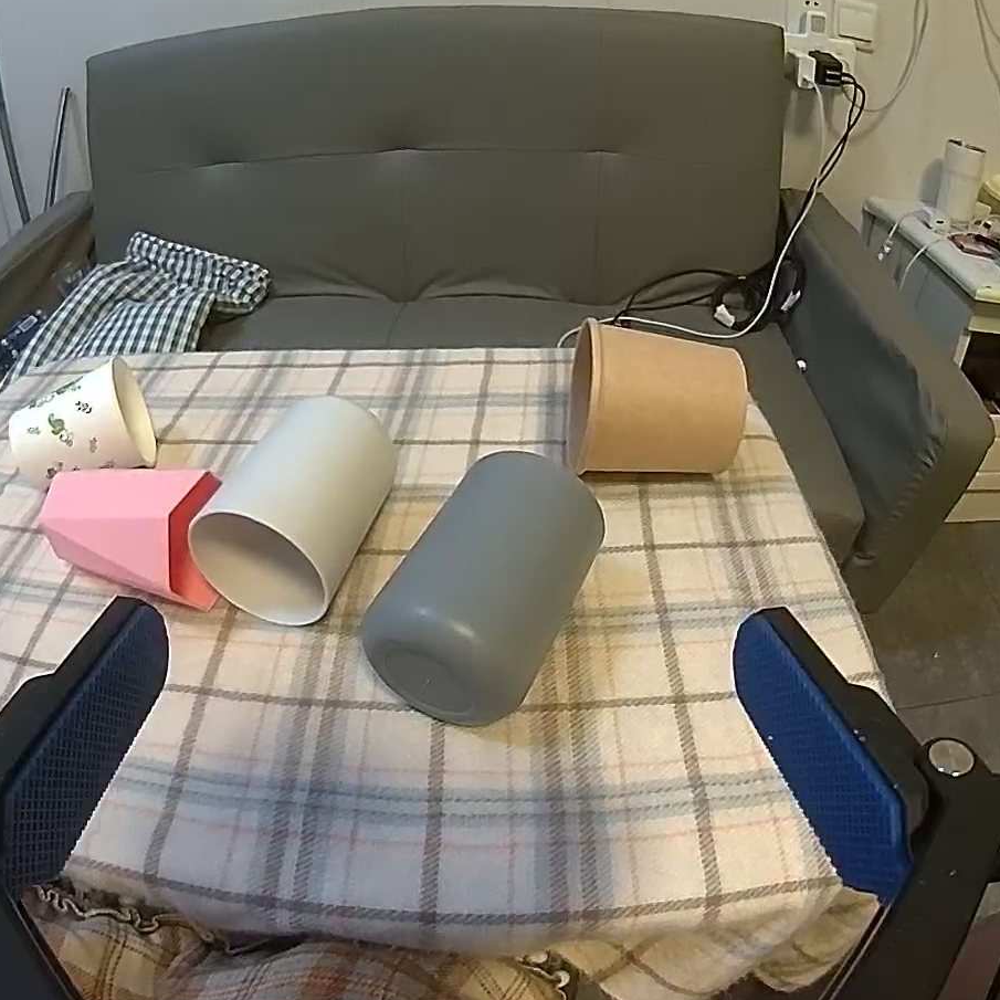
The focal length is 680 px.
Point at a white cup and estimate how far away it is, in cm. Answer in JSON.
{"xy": [291, 513], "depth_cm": 27.8}
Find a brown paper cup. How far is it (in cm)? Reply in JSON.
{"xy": [653, 402], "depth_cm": 34.2}
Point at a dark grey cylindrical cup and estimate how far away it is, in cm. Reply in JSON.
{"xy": [463, 627], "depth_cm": 22.9}
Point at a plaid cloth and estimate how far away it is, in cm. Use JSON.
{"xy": [144, 303], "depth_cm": 93.2}
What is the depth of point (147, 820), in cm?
21.5
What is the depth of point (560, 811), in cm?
22.3
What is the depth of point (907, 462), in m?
0.592
